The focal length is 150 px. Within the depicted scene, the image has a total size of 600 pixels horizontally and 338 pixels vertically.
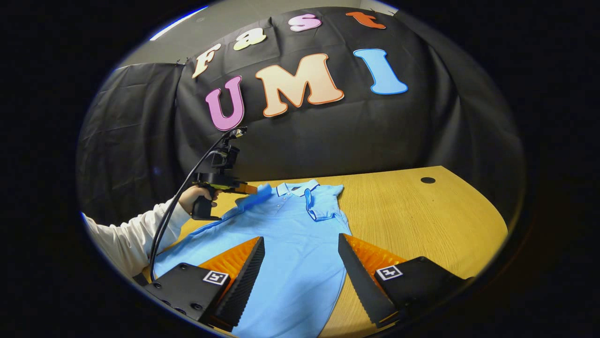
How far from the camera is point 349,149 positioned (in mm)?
576

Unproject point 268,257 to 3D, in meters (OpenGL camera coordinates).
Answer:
(-0.058, -0.176, -0.230)

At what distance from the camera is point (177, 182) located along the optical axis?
0.79m

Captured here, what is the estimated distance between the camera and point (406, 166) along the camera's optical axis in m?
0.53

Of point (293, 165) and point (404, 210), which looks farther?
point (293, 165)

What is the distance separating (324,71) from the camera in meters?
0.48

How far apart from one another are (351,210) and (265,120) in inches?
21.50

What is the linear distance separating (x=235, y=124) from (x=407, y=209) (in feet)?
2.57

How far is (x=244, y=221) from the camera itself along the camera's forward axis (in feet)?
1.21

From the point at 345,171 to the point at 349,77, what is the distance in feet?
1.49

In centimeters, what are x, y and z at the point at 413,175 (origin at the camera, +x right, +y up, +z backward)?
(42.0, -1.0, -44.4)

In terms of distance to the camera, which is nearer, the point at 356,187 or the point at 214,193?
the point at 214,193

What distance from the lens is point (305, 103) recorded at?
554 mm

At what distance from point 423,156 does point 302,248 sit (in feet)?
2.04

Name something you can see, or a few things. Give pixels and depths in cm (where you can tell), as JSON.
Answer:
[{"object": "folded sleeve", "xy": [321, 206], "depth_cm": 37.5}, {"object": "shirt", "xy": [290, 234], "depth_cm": 29.5}, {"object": "white sleeve", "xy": [126, 234]}, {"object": "table", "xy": [422, 220], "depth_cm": 22.1}]

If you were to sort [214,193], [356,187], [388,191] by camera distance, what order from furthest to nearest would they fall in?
[356,187]
[388,191]
[214,193]

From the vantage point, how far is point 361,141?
54.8 centimetres

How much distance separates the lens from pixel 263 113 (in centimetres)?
61.3
